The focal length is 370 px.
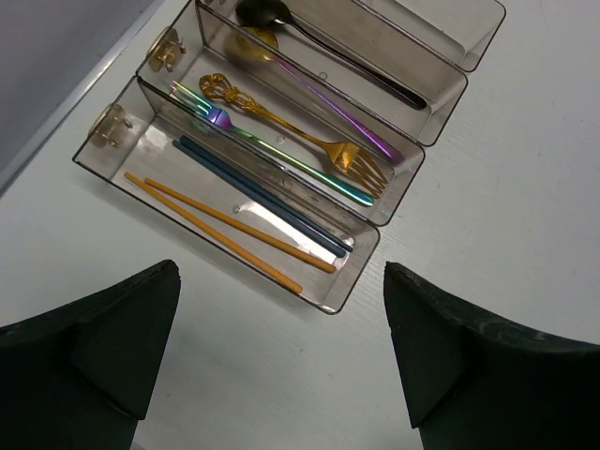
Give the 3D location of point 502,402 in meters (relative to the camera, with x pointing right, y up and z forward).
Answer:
(0.037, -0.031, 0.064)

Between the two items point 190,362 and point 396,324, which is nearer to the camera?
point 396,324

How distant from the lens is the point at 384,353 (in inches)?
13.36

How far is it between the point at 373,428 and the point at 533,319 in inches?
7.54

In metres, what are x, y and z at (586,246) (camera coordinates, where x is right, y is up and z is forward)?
(0.304, -0.018, 0.377)

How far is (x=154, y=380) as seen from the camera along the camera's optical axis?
0.125 meters

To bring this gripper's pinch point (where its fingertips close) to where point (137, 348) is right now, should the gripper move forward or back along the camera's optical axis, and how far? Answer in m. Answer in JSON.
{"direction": "back", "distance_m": 0.039}

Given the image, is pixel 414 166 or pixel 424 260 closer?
pixel 414 166

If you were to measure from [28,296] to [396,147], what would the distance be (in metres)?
0.348

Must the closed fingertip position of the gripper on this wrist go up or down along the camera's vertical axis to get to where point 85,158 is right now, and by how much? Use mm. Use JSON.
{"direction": "up", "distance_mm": 69}

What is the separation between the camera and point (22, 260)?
0.312m

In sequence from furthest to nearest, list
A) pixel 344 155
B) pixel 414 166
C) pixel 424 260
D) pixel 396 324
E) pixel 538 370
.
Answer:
pixel 424 260
pixel 344 155
pixel 414 166
pixel 396 324
pixel 538 370

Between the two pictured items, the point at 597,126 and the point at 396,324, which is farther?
the point at 597,126

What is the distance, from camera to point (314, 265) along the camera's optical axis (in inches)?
13.26

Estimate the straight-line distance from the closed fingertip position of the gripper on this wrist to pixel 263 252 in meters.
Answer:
0.187

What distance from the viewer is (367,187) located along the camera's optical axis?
0.347 metres

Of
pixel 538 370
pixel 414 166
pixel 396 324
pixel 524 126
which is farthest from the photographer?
pixel 524 126

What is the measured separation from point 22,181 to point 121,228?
3.72 inches

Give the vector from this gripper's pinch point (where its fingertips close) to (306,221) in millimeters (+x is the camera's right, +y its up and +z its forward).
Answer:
(17, 23, 189)

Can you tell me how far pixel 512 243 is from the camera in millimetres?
367

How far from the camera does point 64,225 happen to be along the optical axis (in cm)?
31.9

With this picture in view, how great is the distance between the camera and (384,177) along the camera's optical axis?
0.354m

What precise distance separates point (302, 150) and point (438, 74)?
0.475 ft

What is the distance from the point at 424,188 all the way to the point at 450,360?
11.88 inches

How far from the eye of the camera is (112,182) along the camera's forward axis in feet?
1.058

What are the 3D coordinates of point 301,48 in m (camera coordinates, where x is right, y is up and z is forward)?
(0.008, 0.178, 0.362)

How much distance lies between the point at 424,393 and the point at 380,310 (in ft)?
0.813
